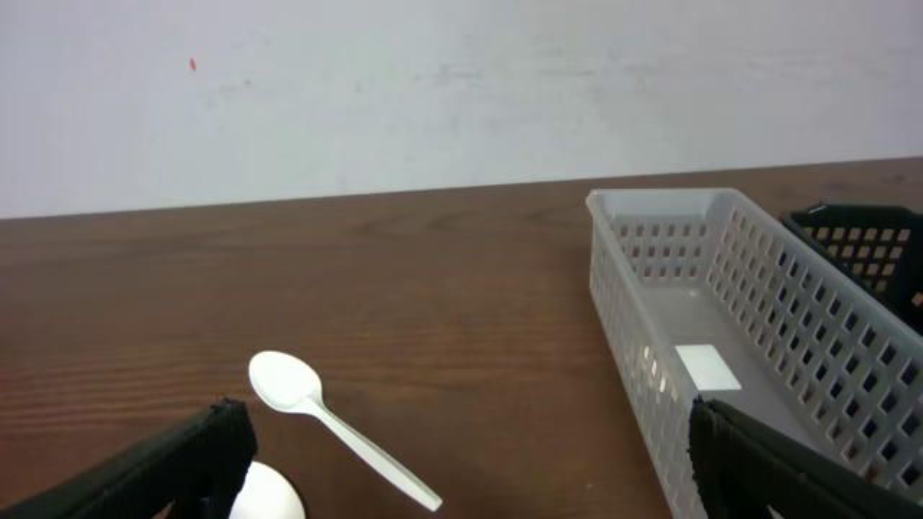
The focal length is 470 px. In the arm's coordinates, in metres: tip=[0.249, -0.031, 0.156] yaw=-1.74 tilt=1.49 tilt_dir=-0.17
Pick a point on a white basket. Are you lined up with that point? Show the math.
White basket: at (707, 278)
Where the gripper would land if lowered straight down: below the image
Error right in the image ~ 0.212 m
Error up in the image ~ 0.277 m
Image right, in the arm's axes = (cos(yaw), sin(yaw)) = (cos(-1.74), sin(-1.74)) = (-0.168, -0.986)
Image up, in the arm's axes = (-sin(yaw), cos(yaw)) = (0.986, -0.168)
Move = error right * image right + error up * image up = 0.212 * (-0.168, -0.986) + 0.277 * (0.986, -0.168) = (0.238, -0.256) m
Target = tip + move = (0.249, -0.031) + (0.238, -0.256) = (0.487, -0.287) m
Distance to move = sqrt(0.238**2 + (-0.256)**2) = 0.350 m
Lined up (within 0.02 m)? 0.350 >= 0.02, so no
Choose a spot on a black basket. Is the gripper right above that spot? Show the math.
Black basket: at (867, 237)
Where the gripper would land if lowered straight down: below the image
Error right in the image ~ 0.328 m
Error up in the image ~ 0.268 m
Image right, in the arm's axes = (cos(yaw), sin(yaw)) = (cos(-1.74), sin(-1.74)) = (-0.168, -0.986)
Image up, in the arm's axes = (-sin(yaw), cos(yaw)) = (0.986, -0.168)
Move = error right * image right + error up * image up = 0.328 * (-0.168, -0.986) + 0.268 * (0.986, -0.168) = (0.209, -0.368) m
Target = tip + move = (0.249, -0.031) + (0.209, -0.368) = (0.458, -0.399) m
Distance to move = sqrt(0.209**2 + (-0.368)**2) = 0.423 m
Lined up (within 0.02 m)? 0.423 >= 0.02, so no
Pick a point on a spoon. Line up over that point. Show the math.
Spoon: at (283, 376)
Where the gripper would land if lowered straight down: below the image
Error right in the image ~ -0.124 m
Error up in the image ~ 0.170 m
Image right, in the arm's axes = (cos(yaw), sin(yaw)) = (cos(-1.74), sin(-1.74)) = (-0.168, -0.986)
Image up, in the arm's axes = (-sin(yaw), cos(yaw)) = (0.986, -0.168)
Move = error right * image right + error up * image up = -0.124 * (-0.168, -0.986) + 0.170 * (0.986, -0.168) = (0.188, 0.094) m
Target = tip + move = (0.249, -0.031) + (0.188, 0.094) = (0.437, 0.063) m
Distance to move = sqrt(0.188**2 + 0.094**2) = 0.210 m
Lined up before the move (within 0.02 m)? 0.210 >= 0.02, so no
